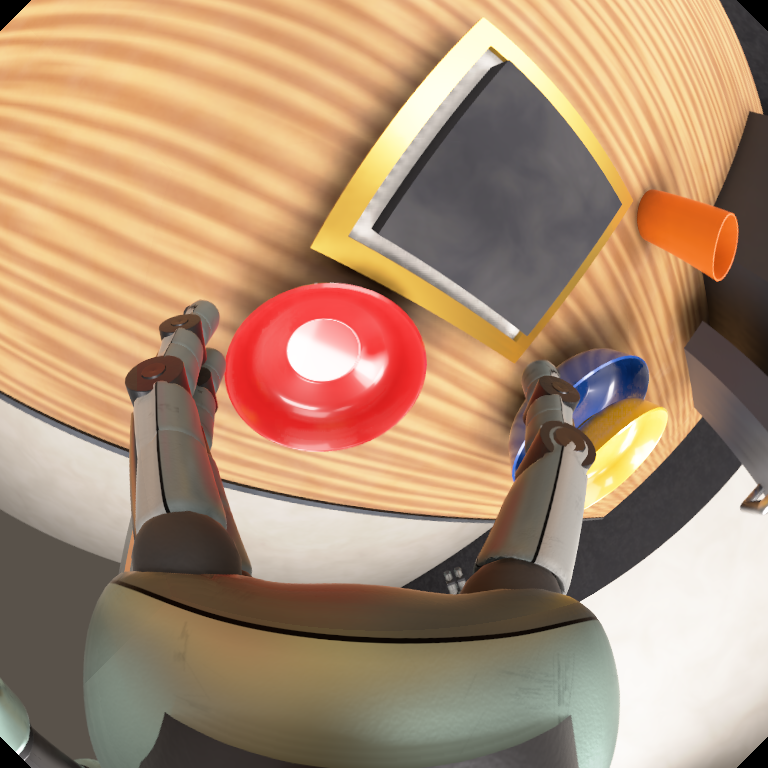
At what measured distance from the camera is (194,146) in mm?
123

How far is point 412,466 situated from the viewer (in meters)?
0.345

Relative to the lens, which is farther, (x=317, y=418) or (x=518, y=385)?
(x=518, y=385)

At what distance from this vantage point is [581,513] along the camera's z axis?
0.200 feet

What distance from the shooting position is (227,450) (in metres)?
0.270

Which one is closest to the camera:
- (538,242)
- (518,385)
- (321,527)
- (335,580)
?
(538,242)

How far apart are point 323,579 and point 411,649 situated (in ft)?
11.173

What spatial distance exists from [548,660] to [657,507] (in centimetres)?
265.0

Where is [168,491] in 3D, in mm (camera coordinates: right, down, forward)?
(-35, 17, 40)

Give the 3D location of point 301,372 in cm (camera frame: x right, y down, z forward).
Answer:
(-6.2, -0.9, 23.0)

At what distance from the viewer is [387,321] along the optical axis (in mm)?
207

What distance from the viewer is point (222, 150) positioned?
13.1cm

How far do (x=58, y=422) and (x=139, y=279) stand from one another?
202 millimetres

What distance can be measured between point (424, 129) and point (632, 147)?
0.220 meters

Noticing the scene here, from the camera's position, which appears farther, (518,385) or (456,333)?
(518,385)

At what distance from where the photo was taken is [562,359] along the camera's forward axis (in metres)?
0.298

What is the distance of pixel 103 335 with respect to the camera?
0.172 m

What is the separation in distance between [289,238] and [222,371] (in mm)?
101

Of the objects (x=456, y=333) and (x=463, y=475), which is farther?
(x=463, y=475)

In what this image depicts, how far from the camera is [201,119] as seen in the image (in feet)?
0.374

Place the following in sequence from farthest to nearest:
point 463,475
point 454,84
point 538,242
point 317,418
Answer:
point 463,475, point 317,418, point 538,242, point 454,84

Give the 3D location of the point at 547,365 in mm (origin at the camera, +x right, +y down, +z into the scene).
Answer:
(70, -8, 123)

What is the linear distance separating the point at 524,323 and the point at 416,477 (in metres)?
0.229
